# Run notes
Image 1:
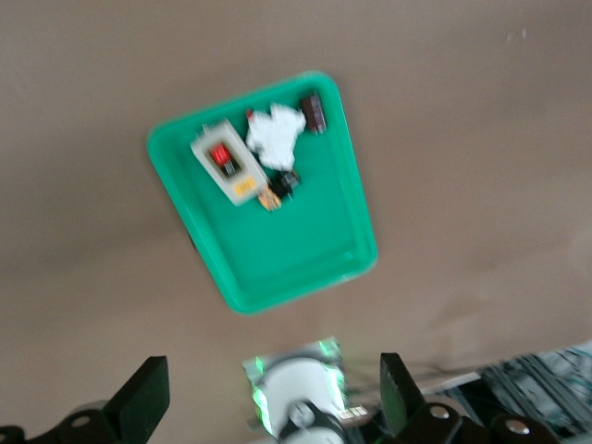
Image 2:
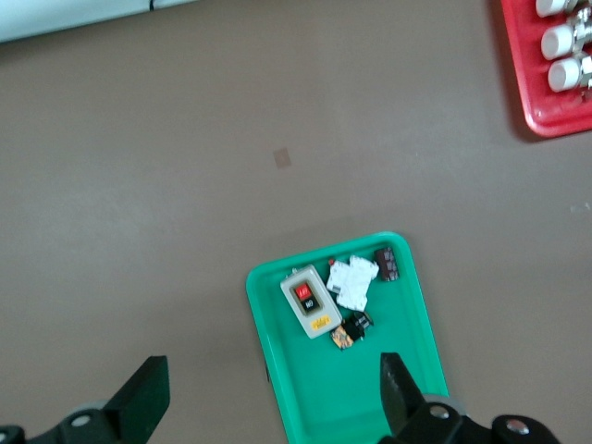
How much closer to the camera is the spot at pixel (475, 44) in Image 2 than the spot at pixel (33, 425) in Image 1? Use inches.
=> 4.8
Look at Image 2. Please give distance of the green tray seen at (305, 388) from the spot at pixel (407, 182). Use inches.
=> 14.8
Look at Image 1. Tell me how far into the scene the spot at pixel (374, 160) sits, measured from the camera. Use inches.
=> 21.9
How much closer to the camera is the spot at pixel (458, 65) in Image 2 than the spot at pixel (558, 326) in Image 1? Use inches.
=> 10.6
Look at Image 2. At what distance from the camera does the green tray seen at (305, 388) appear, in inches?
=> 23.4
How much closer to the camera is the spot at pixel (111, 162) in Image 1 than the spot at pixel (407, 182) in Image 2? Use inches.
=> 3.3
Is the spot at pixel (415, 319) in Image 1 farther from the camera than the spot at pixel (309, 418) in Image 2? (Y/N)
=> Y
